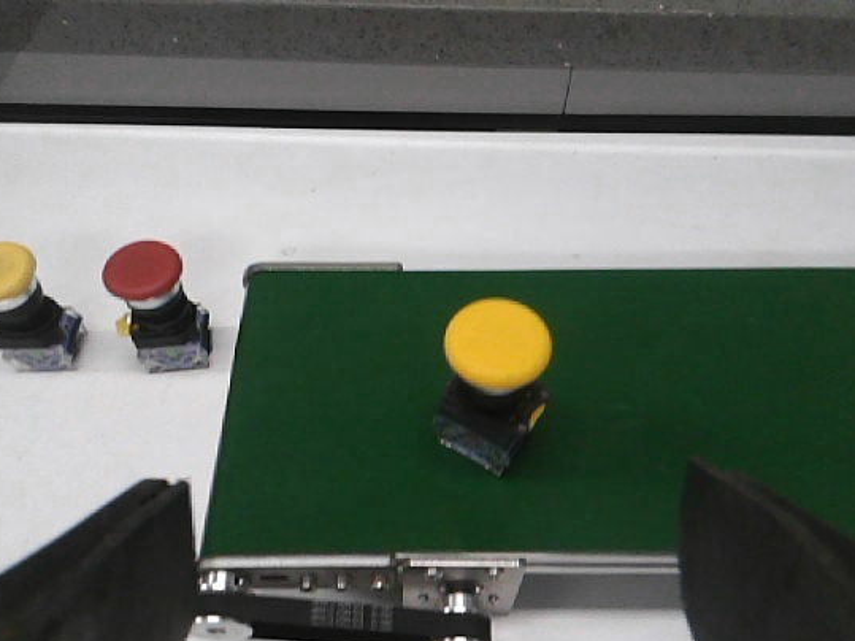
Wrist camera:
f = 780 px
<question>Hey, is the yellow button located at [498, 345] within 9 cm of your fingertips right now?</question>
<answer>no</answer>
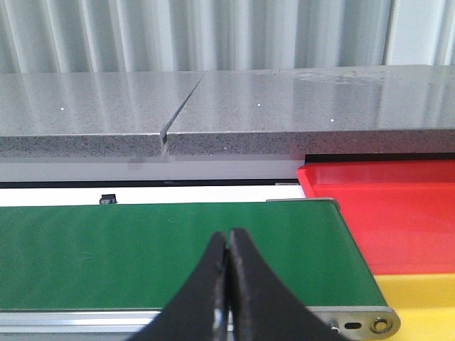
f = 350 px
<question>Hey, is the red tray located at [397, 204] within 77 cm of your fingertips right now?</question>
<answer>yes</answer>
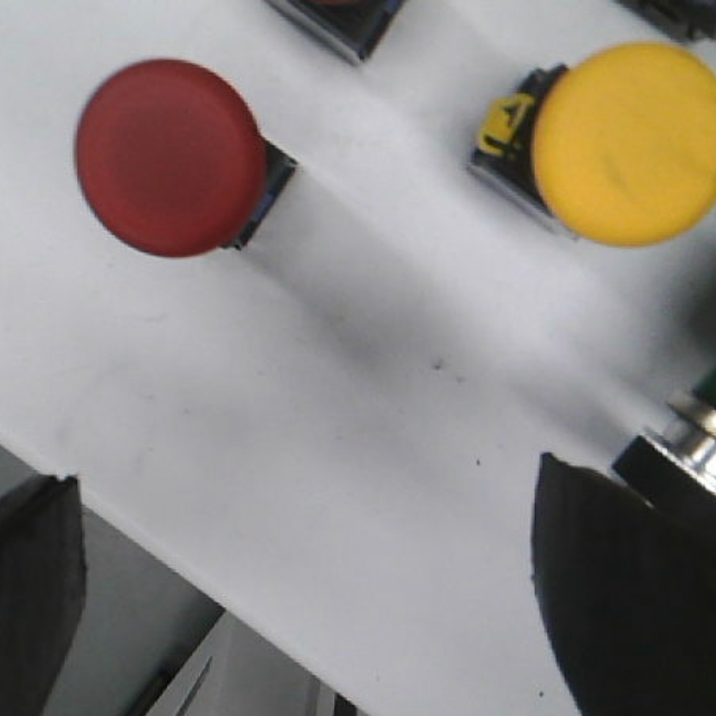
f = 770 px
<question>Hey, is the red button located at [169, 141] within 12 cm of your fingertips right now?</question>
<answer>yes</answer>
